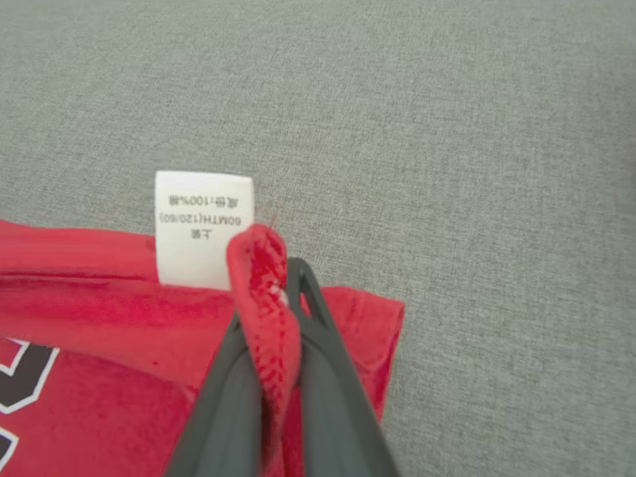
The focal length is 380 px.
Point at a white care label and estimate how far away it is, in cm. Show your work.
Position in the image: (204, 227)
Opposite edges: (200, 287), (205, 172)
Size in pixels = √((205 - 200)² + (287 - 172)²) = 115 px
Actual size ≈ 3.1 cm
Depth = focal length × actual size / size in pixels = 380 × 3.1 / 115 = 10.2 cm
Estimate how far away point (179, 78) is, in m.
0.241
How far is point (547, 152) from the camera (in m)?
0.173
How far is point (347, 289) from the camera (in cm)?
15.5
